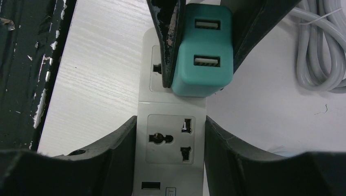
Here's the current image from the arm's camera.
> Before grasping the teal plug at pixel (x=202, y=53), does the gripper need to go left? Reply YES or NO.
NO
